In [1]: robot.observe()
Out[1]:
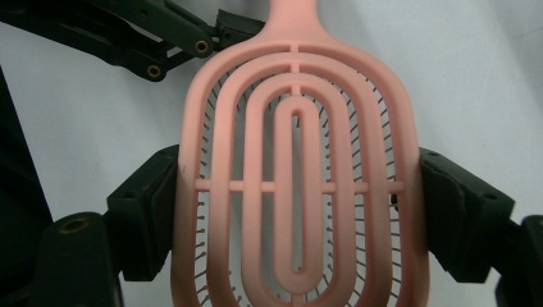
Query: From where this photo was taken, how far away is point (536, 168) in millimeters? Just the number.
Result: 156
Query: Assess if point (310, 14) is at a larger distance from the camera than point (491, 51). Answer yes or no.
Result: No
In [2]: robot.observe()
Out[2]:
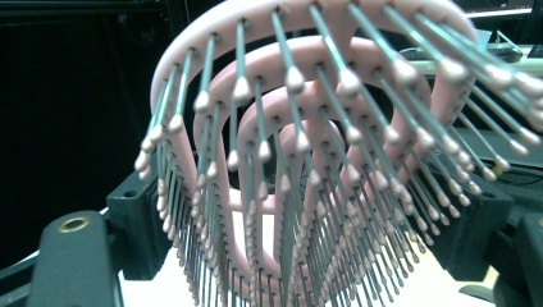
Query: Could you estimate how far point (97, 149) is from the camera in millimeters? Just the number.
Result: 1110
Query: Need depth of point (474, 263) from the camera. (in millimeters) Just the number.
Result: 73
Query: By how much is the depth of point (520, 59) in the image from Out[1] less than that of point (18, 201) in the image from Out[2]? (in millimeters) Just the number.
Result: 747
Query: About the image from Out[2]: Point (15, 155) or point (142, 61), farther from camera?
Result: point (142, 61)
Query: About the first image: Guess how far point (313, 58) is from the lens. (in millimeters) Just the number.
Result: 85
